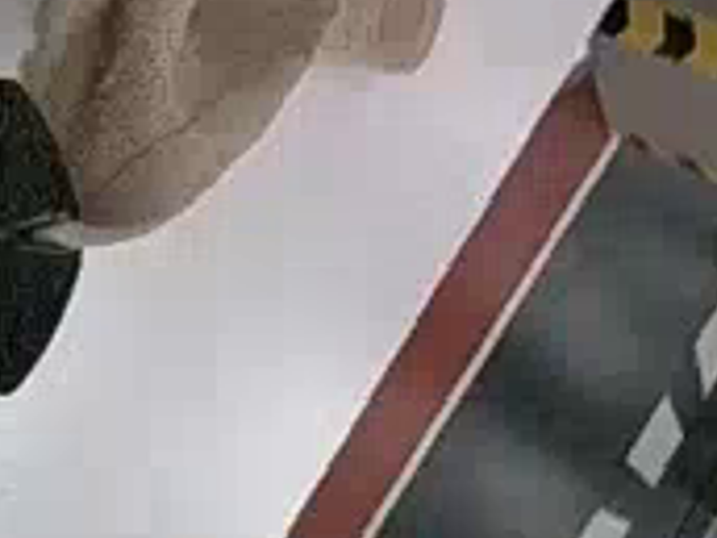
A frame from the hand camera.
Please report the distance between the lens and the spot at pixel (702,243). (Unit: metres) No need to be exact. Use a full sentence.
The distance from the camera to the spot at pixel (702,243) is 5.19 metres.
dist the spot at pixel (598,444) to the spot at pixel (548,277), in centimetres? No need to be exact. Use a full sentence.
A straight line from the spot at pixel (598,444) to the spot at pixel (548,277) would be 235 centimetres long.
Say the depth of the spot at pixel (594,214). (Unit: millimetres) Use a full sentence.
Measured from the camera, the spot at pixel (594,214) is 3447 millimetres away.
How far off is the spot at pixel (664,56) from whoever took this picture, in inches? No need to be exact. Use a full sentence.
The distance between the lens and the spot at pixel (664,56) is 91 inches.
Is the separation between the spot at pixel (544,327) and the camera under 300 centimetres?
No
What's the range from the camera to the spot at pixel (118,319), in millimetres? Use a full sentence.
The spot at pixel (118,319) is at a depth of 404 millimetres.
